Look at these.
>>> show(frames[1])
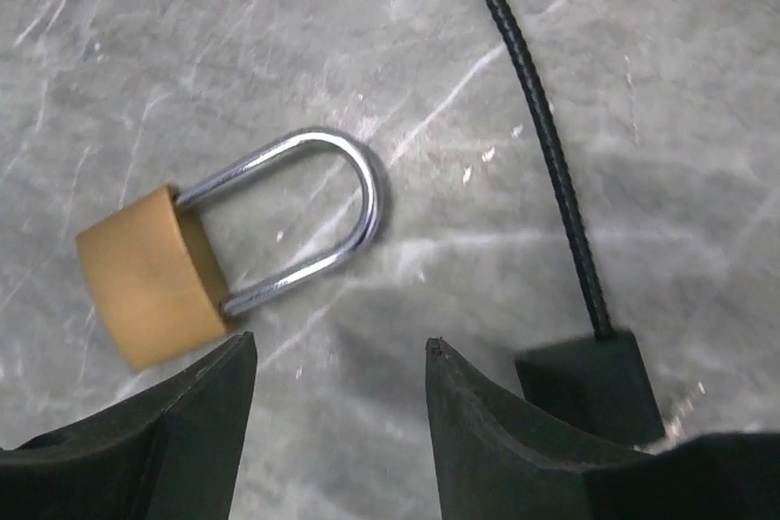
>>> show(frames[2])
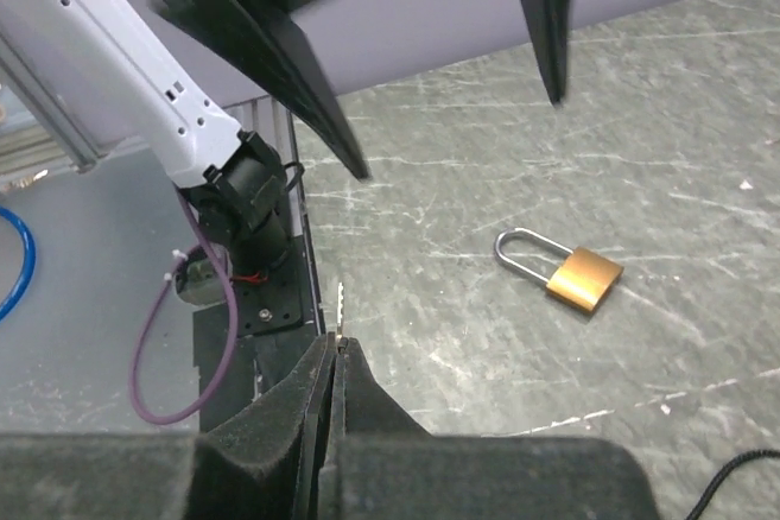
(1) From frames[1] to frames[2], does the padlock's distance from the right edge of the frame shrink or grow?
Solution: shrink
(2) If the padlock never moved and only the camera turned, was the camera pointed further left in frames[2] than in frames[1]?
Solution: yes
